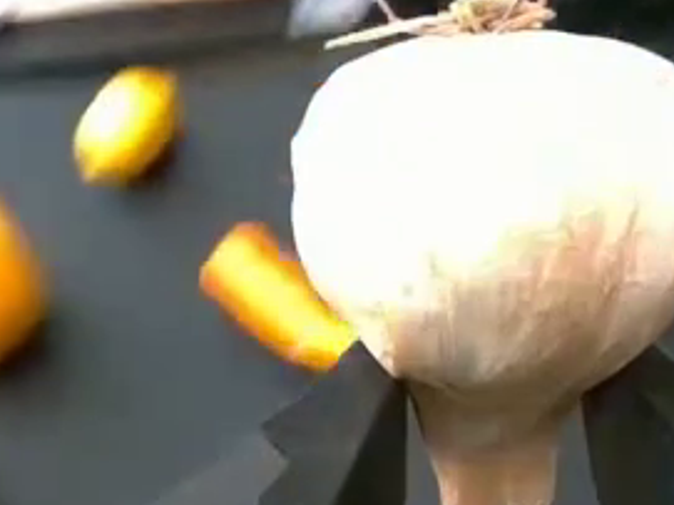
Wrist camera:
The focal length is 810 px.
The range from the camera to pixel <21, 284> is forty-three centimetres.
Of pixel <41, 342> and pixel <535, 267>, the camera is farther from pixel <41, 342>.
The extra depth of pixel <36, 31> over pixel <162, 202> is sixteen centimetres.
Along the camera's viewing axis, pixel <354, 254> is eight centimetres out.
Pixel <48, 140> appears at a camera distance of fifty-nine centimetres.
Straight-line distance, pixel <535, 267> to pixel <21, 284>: forty centimetres.
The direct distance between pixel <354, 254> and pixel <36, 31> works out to sixty-seven centimetres.
